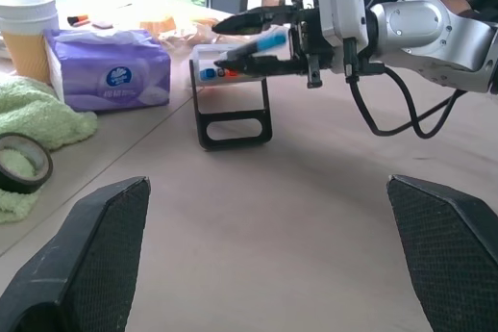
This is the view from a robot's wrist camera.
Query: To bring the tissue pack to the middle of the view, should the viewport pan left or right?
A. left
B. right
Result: A
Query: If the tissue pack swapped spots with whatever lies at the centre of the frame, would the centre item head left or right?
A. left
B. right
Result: A
